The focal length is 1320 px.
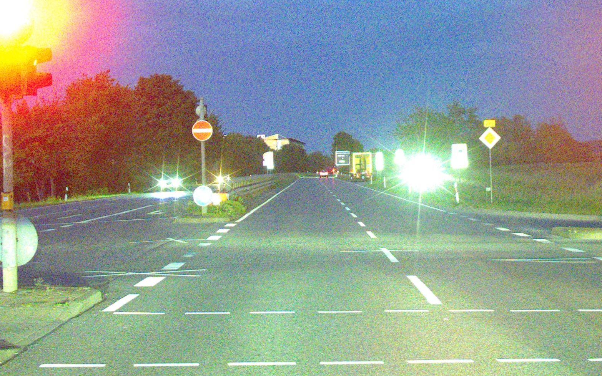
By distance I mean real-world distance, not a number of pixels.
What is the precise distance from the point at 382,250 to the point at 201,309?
10.8 m

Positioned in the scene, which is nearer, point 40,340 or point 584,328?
point 40,340

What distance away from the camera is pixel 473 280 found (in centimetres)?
1809

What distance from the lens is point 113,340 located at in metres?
11.8

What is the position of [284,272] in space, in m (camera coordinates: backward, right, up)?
(-19.59, -0.25, -1.24)

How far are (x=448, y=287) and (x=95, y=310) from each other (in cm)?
508

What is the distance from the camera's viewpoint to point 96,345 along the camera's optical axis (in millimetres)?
11367

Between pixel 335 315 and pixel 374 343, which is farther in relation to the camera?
pixel 335 315

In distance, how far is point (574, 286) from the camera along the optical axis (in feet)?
56.4

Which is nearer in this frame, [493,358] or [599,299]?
[493,358]

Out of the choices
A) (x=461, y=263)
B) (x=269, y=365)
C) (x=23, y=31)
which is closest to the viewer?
(x=269, y=365)

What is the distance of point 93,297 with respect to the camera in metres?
14.5

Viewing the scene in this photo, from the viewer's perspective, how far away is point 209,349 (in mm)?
11229

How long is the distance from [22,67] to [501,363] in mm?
6695

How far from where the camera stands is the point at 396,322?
13.1 meters

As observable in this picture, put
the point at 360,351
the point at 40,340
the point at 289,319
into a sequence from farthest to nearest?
the point at 289,319
the point at 40,340
the point at 360,351

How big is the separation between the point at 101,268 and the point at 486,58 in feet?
103

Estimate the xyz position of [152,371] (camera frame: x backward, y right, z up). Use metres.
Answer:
(-9.92, -1.12, -1.37)

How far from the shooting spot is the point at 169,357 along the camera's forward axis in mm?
10625

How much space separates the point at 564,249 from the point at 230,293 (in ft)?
35.9

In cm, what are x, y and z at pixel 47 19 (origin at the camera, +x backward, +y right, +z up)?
(-1513, -291, 192)

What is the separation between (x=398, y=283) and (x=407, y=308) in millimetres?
3078

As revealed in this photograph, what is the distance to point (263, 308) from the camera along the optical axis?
14.3 metres
